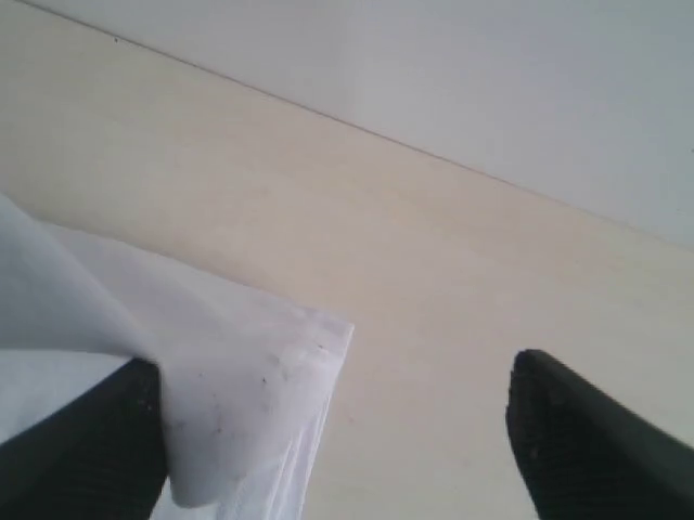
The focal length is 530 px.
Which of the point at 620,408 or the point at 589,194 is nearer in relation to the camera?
the point at 620,408

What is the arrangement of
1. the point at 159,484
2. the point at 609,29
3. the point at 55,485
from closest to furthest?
the point at 55,485
the point at 159,484
the point at 609,29

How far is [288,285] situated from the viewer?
29.1 centimetres

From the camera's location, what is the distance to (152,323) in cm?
26.5

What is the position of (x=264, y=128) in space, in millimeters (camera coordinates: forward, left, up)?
(320, 49, 67)

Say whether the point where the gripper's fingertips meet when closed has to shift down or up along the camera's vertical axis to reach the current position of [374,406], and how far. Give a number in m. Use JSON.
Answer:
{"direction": "down", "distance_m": 0.054}

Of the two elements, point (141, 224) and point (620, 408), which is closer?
point (620, 408)

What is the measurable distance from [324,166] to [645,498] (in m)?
0.26

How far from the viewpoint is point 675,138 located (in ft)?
0.79

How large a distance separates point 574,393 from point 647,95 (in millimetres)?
177

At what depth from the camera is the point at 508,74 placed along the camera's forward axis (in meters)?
0.24

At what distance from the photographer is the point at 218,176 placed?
307mm

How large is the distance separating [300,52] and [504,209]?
151 mm

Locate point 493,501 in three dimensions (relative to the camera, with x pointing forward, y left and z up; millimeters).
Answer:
(269, -74, -130)

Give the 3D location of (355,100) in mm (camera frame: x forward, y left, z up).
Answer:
(299, -5, 79)

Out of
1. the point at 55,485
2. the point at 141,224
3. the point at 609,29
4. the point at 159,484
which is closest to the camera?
the point at 55,485

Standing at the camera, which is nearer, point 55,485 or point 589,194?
point 55,485

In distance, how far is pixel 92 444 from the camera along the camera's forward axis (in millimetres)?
81

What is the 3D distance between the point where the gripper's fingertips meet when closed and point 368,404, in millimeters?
165

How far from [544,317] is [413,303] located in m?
0.08

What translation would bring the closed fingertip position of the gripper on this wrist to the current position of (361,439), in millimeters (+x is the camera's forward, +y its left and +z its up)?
(149, -9, -68)

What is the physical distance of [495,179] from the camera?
0.33 meters

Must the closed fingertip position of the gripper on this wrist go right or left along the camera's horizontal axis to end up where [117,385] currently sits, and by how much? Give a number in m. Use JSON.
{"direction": "left", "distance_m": 0.040}

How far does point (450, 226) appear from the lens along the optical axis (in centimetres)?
31.6

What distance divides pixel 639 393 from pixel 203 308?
0.24m

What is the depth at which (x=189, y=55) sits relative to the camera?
31.5 centimetres

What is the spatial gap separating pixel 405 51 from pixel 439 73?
0.064ft
